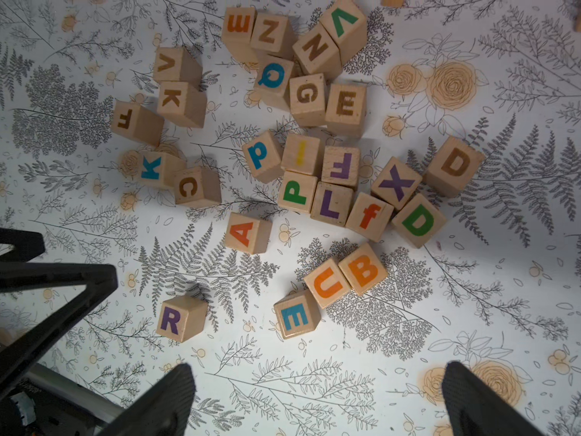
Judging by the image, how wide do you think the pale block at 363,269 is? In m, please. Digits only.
0.029
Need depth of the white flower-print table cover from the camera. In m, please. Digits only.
0.206
